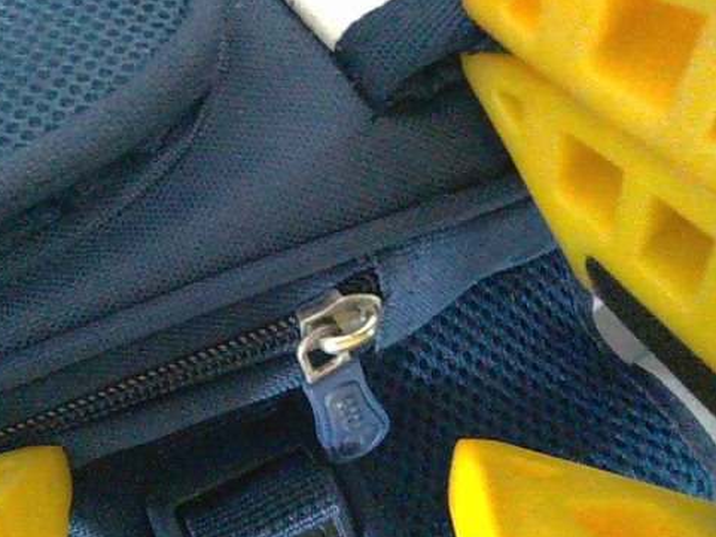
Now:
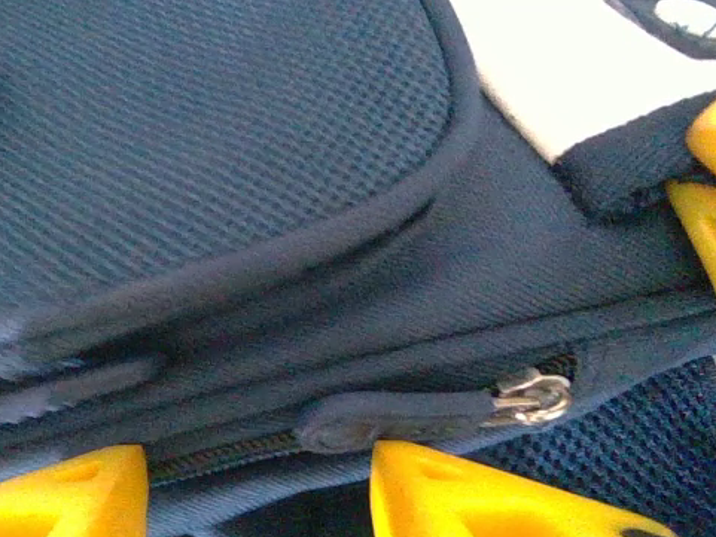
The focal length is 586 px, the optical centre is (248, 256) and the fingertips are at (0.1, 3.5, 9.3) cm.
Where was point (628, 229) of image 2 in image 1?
[421, 115]
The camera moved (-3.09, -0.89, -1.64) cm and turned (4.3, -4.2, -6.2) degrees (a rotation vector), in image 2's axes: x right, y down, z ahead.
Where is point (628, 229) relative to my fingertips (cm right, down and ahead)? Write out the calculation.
Match in image 1: (421, 115)
Lens distortion: small
Without the rotation = (421, 115) rotated by (-4.3, 4.2, 6.2) degrees = (478, 180)
Shift in x = 478 - 628 = -150 px
Pixels from centre = 478 - 248 = 230 px
Depth = (focal length * move right - pixels from centre * move ahead) / shift = (586 * (-3.09) - 230 * (-1.64)) / (-150) = (-1810.74 - (-377.2)) / (-150) = -1433.54 / (-150) = 9.6 cm
Right of the camera = (x - centre x) * depth / focal length = (628 - 248) * 9.6 / 586 = 6.2 cm
Down from the camera = (y - centre y) * depth / focal length = (229 - 256) * 9.6 / 586 = -0.4 cm
From the fingertips = (right, down, depth) - fingertips = (6.2, -0.4, 9.6) - (0.1, 3.5, 9.3) = (6.1, -3.9, 0.3) cm
Between the fingers? no
